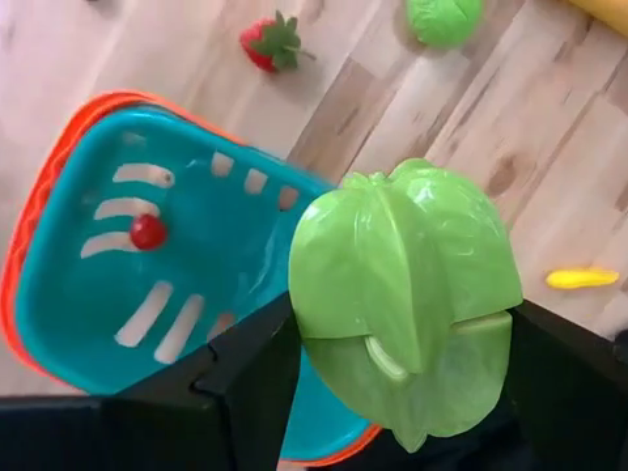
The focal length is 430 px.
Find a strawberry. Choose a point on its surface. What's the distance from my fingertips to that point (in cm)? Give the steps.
Where the fingertips would meet: pixel (405, 313), depth ≈ 11.0 cm
Strawberry: pixel (268, 39), depth ≈ 26.8 cm
Forward = object depth - fingertip depth = 26.8 - 11.0 = 15.8 cm
Right of the fingertips ≈ -7.2 cm
Down from the fingertips ≈ -14.6 cm
Total distance = √(forward² + right² + down²) = √(15.8² + (-7.2)² + (-14.6)²) = 22.7 cm
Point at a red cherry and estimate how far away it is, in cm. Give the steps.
Pixel: (147, 233)
Edges: (148, 215), (148, 249)
Span in pixels = 249 - 215 = 34 px
Real span ≈ 2.4 cm
Depth = focal length · real span / span in pixels = 430 · 2.4 / 34 = 30.4 cm
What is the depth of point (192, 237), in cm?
31.8
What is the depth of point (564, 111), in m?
0.34
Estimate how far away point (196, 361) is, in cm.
6.7
